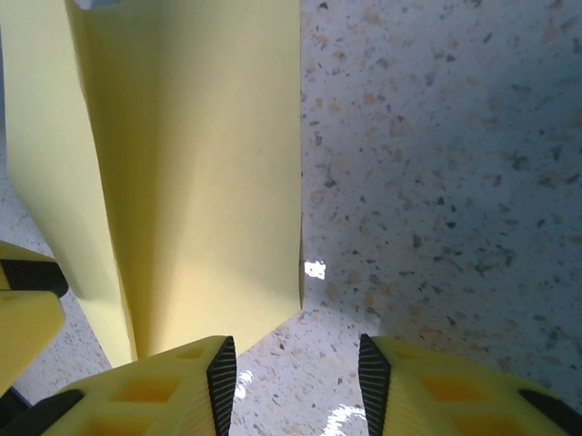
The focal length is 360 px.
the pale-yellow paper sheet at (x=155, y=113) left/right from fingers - left 2.0in
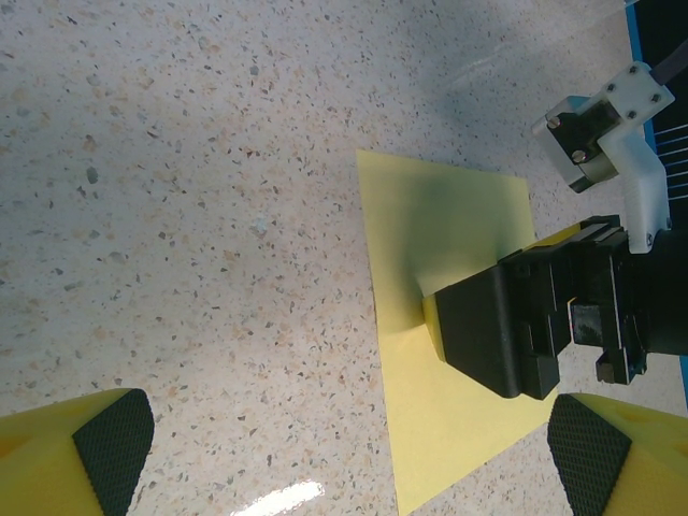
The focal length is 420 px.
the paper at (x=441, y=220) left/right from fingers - right 2.2in
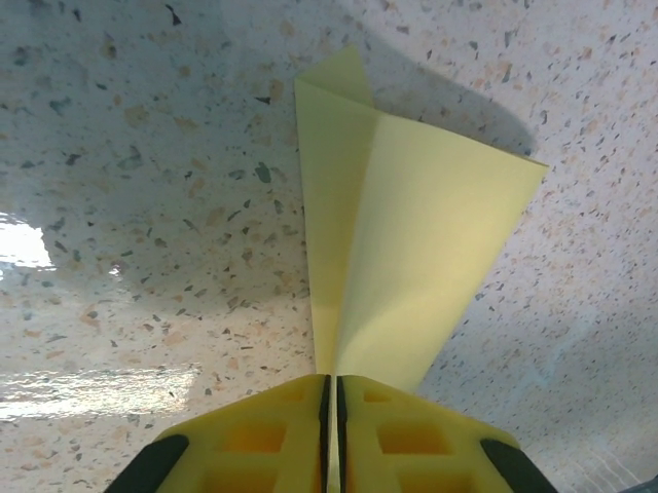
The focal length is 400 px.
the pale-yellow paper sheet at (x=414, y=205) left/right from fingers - right 0.9in
